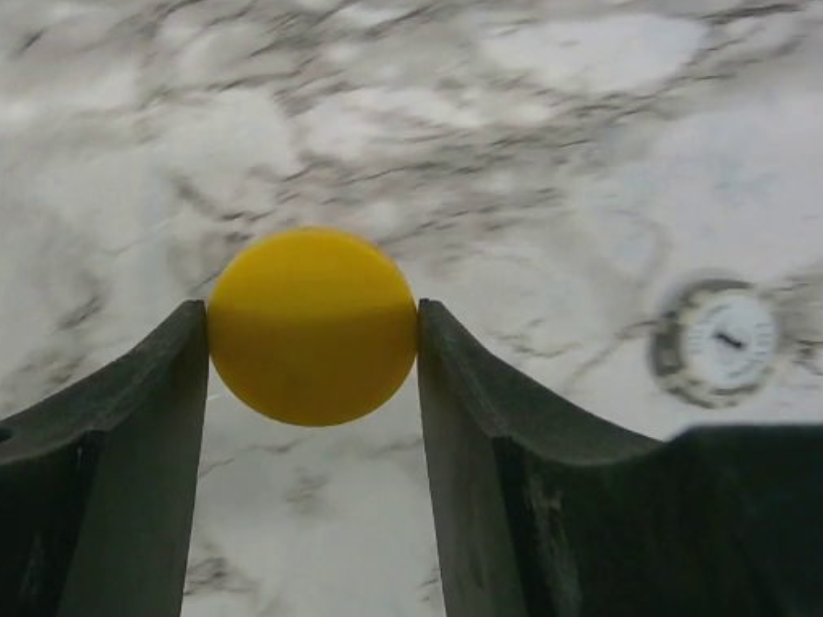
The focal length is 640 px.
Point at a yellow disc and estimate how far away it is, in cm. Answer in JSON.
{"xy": [311, 324], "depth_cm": 13.8}
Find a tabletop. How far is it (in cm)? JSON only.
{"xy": [63, 86], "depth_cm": 19.1}
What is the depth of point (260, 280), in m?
0.136
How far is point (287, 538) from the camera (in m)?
0.214
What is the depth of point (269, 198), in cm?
20.1
